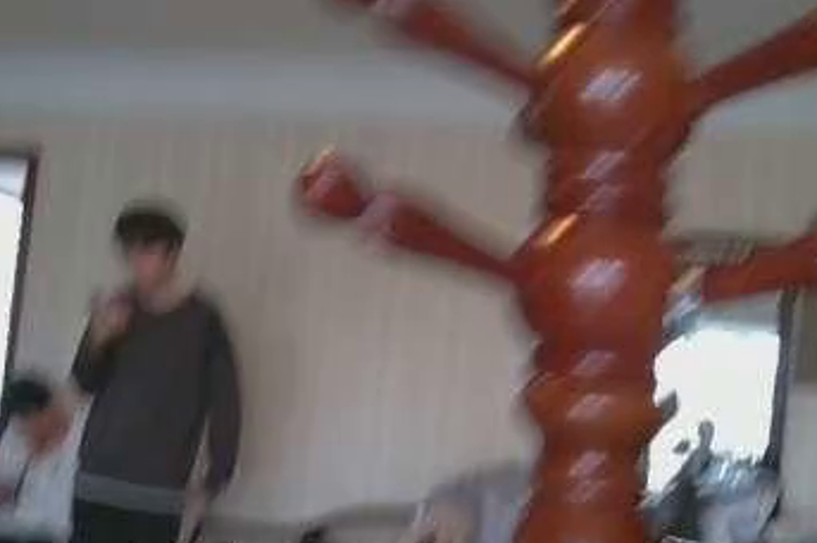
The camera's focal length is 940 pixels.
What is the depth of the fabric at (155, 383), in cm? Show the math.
Real span ≈ 60.1 cm
Edge pixels: (153, 312), (160, 509)
Span in pixels = √((160 - 153)² + (509 - 312)²) = 197 px
Depth = focal length × real span / span in pixels = 940 × 60.1 / 197 = 286.8 cm
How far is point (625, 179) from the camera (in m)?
0.440
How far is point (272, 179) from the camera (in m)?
3.793
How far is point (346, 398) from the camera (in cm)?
366.2
